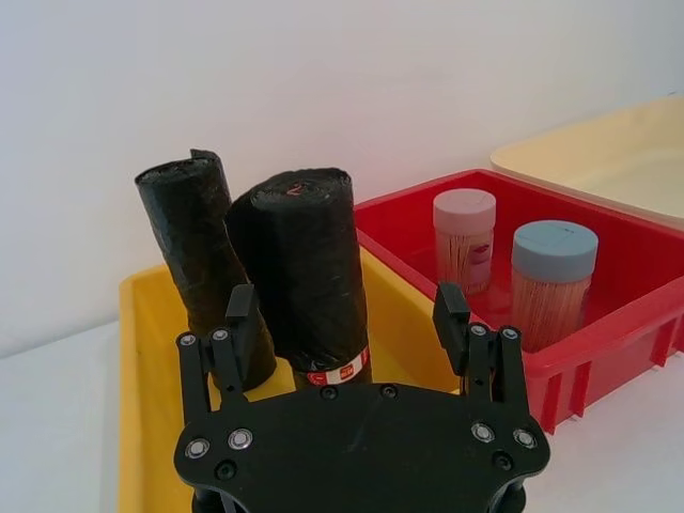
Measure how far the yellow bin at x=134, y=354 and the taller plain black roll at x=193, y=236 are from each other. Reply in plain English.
A string stretched from the yellow bin at x=134, y=354 to the taller plain black roll at x=193, y=236 would measure 85 mm.
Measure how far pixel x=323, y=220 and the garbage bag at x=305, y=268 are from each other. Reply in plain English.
A string stretched from pixel x=323, y=220 to the garbage bag at x=305, y=268 would measure 23 mm.
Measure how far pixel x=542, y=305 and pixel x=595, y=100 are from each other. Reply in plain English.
A string stretched from pixel x=542, y=305 to pixel x=595, y=100 would measure 500 mm.
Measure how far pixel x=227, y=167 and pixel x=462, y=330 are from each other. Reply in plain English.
A string stretched from pixel x=227, y=167 to pixel x=462, y=330 would measure 312 mm.
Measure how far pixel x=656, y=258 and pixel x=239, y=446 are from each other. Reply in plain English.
A string stretched from pixel x=656, y=258 to pixel x=239, y=446 would measure 309 mm.
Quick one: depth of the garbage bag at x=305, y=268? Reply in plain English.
Along the camera's viewing axis, the garbage bag at x=305, y=268 is 180 mm out.
